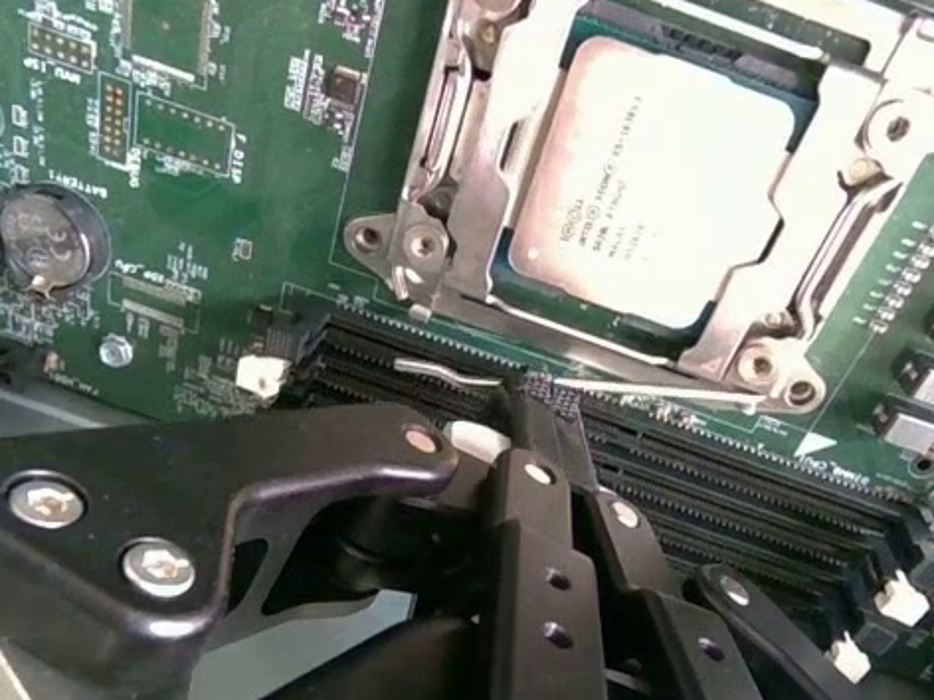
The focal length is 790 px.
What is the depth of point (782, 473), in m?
0.169
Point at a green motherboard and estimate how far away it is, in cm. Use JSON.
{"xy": [218, 232], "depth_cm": 16.4}
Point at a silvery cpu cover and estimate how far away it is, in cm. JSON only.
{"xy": [770, 291], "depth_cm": 14.5}
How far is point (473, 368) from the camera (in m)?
0.167
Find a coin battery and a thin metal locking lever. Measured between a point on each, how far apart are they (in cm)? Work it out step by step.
Coin battery: pixel (48, 236), depth ≈ 16.4 cm
Thin metal locking lever: pixel (436, 368), depth ≈ 16.7 cm
Gap in the image plane ≈ 8.7 cm
Depth gap = 16.7 − 16.4 = 0.3 cm
Total distance = √(gap in the image plane² + depth gap²) = √(8.7² + 0.3²) = 8.7 cm
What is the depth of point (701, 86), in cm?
12.7
